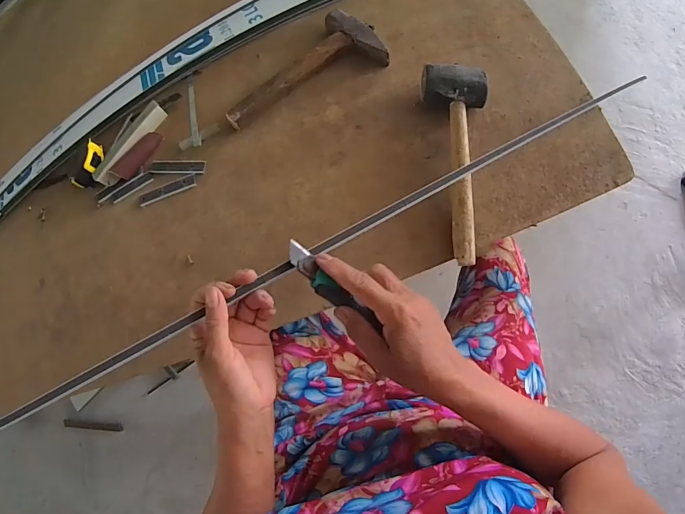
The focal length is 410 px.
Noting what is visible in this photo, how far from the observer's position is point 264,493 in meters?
0.330

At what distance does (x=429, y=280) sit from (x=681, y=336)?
2.512ft

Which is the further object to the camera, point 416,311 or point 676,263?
point 676,263

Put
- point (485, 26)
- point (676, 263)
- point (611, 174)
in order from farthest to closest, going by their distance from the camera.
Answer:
point (676, 263) > point (485, 26) > point (611, 174)

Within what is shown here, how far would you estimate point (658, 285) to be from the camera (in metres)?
0.894

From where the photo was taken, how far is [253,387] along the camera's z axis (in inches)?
12.58

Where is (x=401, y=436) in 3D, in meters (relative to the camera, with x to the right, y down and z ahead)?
(0.055, 0.176, 0.370)

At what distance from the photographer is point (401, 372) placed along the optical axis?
32.1 cm

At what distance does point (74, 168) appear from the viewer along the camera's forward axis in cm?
53.2

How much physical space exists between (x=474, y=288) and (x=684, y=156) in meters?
1.026

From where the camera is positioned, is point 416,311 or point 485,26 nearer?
point 416,311

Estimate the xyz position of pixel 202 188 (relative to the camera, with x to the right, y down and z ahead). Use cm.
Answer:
(-19.3, -9.2, 53.6)

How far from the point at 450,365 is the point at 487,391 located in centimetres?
4.4

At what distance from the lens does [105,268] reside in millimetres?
526

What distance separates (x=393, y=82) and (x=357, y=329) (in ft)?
1.189

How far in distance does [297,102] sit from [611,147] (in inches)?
18.07

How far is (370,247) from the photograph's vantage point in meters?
0.499

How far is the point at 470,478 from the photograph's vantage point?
269 mm

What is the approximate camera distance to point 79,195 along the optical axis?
551 mm

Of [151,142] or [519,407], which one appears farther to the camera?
[151,142]

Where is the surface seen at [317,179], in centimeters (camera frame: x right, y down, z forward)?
(-3.2, -9.9, 51.8)

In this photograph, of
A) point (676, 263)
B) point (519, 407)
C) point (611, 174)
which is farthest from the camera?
point (676, 263)

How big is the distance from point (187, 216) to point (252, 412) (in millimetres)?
313
